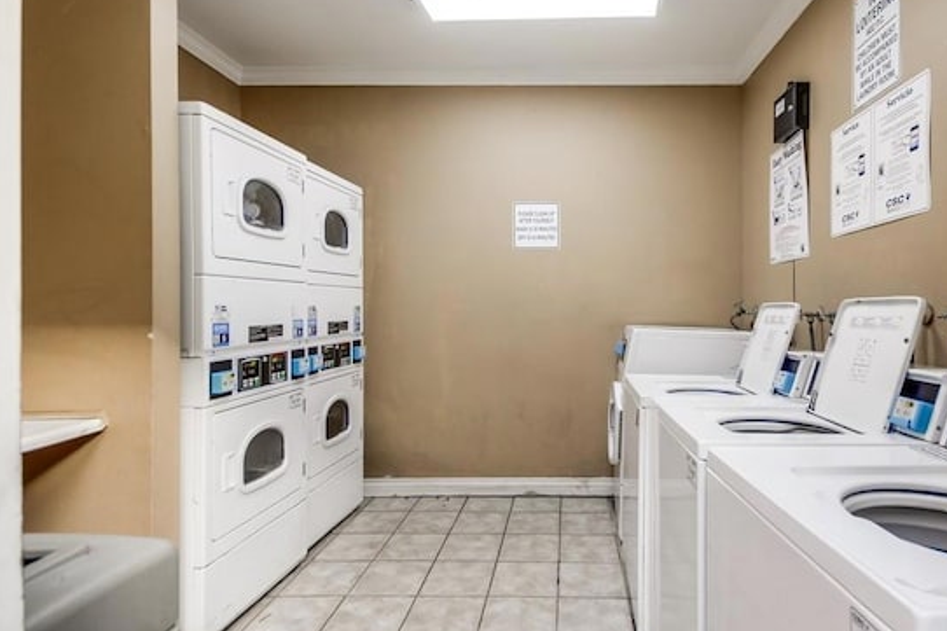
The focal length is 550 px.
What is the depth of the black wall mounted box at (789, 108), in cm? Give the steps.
Opposite edges: (790, 81), (789, 140)
Real size ≈ 27.2 cm
Size in the image = sqrt((790 - 789)^2 + (140 - 81)^2) = 59 px
Distance from the camera = focal length * real size / size in the image = 550 * 27.2 / 59 = 253.6 cm
